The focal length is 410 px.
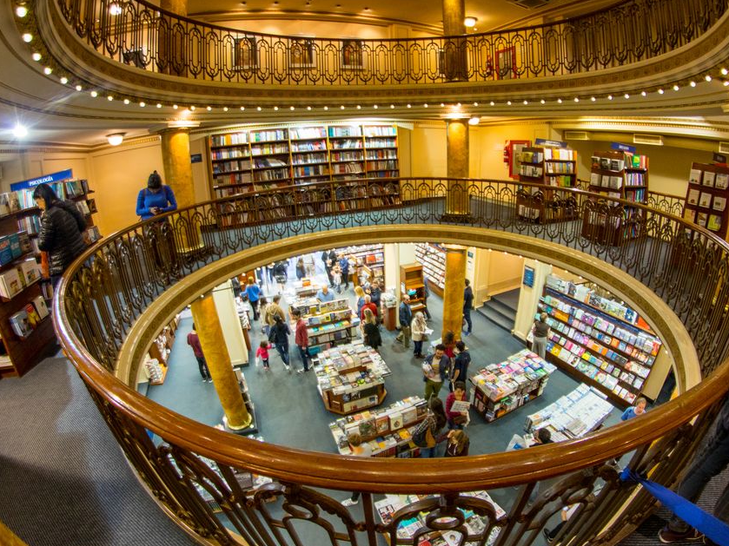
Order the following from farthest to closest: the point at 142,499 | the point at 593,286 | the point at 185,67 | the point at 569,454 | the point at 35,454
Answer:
the point at 593,286, the point at 185,67, the point at 35,454, the point at 142,499, the point at 569,454

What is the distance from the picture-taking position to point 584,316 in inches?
369

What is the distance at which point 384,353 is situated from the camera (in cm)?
1065

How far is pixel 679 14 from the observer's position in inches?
200

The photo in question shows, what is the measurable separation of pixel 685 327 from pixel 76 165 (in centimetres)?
1176

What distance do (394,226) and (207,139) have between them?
5185 mm

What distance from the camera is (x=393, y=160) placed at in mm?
12003

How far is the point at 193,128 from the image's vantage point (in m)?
7.66

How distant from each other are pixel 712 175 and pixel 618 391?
474cm

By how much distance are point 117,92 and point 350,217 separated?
5529 millimetres

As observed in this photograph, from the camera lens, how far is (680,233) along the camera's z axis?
185 inches

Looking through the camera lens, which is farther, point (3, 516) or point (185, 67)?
point (185, 67)

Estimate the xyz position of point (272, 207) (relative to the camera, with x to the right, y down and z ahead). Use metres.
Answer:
(-1.78, -1.28, 8.15)

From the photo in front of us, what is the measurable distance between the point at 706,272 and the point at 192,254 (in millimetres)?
7202

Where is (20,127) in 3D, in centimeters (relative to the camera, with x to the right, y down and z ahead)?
(-460, -196, 570)

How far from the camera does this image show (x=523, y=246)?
8.23m

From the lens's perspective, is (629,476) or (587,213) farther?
(587,213)

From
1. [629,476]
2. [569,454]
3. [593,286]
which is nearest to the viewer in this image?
[569,454]

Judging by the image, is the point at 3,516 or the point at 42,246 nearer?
the point at 3,516

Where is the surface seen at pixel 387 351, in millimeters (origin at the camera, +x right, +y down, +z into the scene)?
(624, 2038, 10750)

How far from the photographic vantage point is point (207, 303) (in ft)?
24.5

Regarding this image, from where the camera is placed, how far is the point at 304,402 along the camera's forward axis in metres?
8.82

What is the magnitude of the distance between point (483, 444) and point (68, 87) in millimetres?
7785
